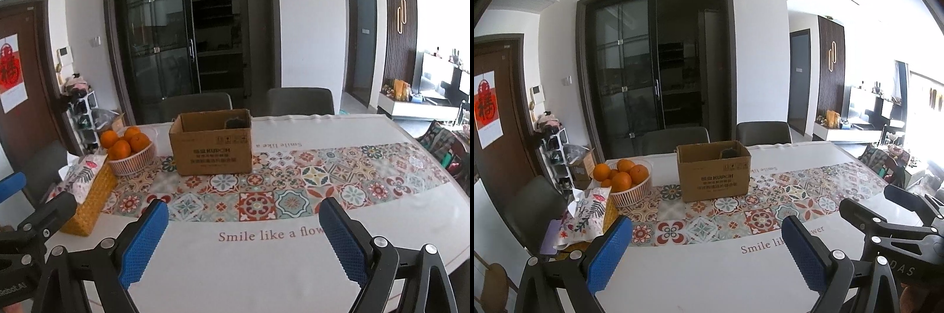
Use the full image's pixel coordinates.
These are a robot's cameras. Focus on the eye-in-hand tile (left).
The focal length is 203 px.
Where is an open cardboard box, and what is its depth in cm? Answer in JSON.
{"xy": [212, 143], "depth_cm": 55.3}
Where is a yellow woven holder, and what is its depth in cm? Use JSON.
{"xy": [88, 192], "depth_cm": 43.3}
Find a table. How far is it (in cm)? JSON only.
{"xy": [273, 272], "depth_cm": 34.4}
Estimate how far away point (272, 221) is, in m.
0.456
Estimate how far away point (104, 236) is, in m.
0.406
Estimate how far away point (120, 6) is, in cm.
132.9
